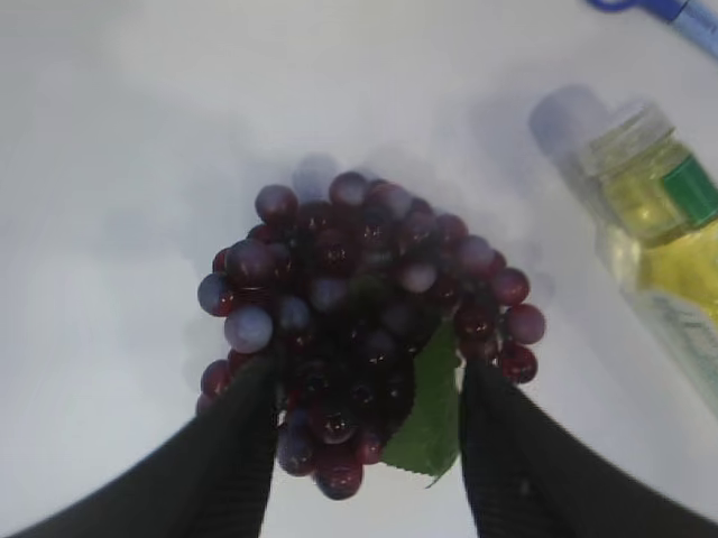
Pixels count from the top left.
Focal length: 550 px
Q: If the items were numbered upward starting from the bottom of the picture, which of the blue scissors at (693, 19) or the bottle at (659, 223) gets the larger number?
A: the blue scissors
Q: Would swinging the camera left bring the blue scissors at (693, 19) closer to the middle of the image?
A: no
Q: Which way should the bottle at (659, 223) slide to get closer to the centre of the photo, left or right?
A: left
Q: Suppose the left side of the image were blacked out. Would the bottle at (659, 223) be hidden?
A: no
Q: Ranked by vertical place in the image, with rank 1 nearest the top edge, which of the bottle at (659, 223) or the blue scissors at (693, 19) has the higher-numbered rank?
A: the bottle
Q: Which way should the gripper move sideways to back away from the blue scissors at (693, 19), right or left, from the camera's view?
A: left
